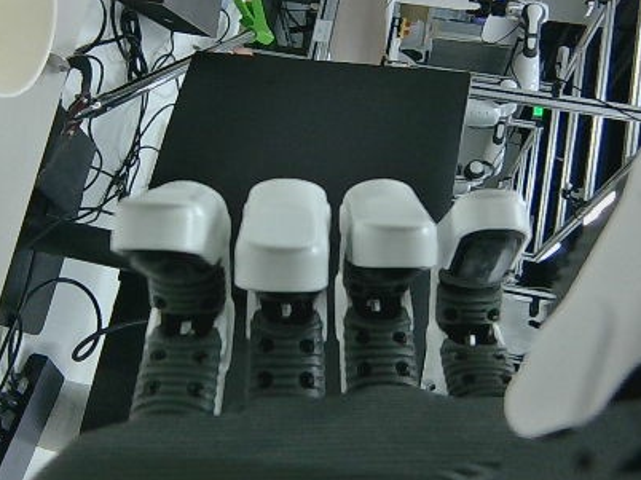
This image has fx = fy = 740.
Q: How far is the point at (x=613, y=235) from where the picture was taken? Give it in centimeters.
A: 9.0 centimeters
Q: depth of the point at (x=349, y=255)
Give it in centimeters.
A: 17.0 centimeters
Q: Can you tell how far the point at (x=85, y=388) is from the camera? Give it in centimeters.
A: 89.9 centimeters
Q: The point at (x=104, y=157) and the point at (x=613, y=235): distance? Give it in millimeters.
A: 864 millimeters
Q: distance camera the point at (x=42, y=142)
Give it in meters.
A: 0.593 meters
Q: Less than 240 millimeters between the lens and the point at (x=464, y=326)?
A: yes
